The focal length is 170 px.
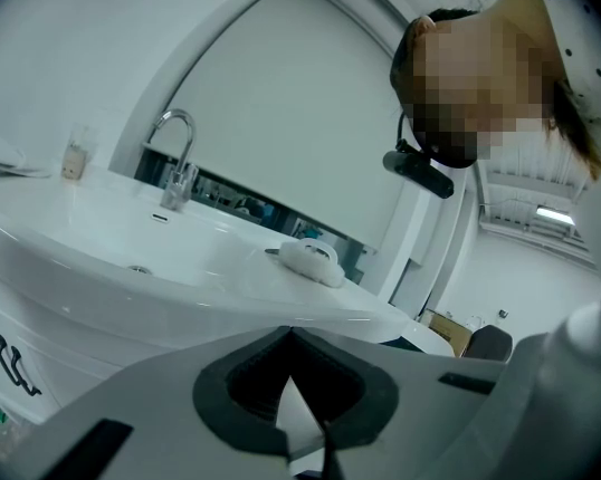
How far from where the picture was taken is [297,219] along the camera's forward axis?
0.934 meters

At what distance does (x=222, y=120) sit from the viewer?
1.965 ft

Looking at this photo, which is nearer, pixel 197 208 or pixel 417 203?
pixel 197 208

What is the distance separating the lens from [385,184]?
1118mm

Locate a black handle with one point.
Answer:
[13, 364]

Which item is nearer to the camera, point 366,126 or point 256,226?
point 256,226

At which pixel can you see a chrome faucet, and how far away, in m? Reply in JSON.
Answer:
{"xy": [175, 190], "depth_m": 0.384}

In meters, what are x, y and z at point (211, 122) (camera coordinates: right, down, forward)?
(-0.368, -0.510, 0.581)

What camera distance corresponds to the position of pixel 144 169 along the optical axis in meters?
0.542

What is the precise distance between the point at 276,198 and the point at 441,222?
2047 mm

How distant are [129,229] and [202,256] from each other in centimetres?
22.5

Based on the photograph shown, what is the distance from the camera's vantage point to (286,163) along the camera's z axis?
2.552ft

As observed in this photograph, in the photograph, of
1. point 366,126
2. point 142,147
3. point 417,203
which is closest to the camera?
point 142,147

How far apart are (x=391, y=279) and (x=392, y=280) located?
2.6cm

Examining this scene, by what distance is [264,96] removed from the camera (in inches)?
25.30

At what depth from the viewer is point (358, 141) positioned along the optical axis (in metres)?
0.927

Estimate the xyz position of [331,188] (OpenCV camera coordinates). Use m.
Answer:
(0.174, -0.291, 0.925)

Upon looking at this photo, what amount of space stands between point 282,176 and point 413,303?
2.038m

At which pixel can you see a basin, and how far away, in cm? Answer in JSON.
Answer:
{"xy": [152, 246], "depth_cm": 36.4}

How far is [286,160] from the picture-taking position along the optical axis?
2.539 ft

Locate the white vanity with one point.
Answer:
[29, 295]
